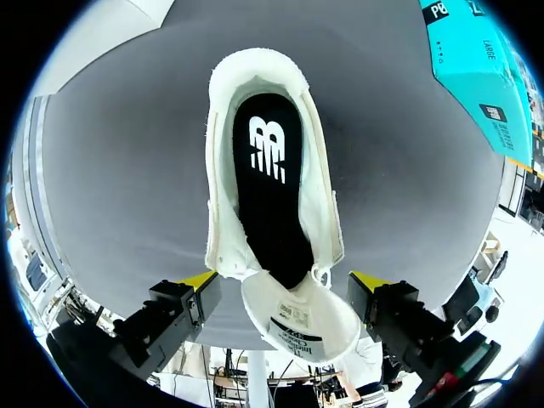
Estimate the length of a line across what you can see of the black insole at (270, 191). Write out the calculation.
Physical size ≈ 5.7 cm
Edges: (238, 194), (299, 189)
Size in the image = √((299 − 238)² + (194 − 189)²) = 61 px
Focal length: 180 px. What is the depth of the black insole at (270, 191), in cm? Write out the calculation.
Distance from the camera = focal length × physical size / size in the image = 180 × 5.7 / 61 = 16.8 cm
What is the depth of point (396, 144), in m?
0.191
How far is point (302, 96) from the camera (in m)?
0.085
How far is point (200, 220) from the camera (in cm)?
20.6
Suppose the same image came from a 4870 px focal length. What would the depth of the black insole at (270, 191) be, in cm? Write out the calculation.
Distance from the camera = focal length × physical size / size in the image = 4870 × 5.7 / 61 = 455.1 cm
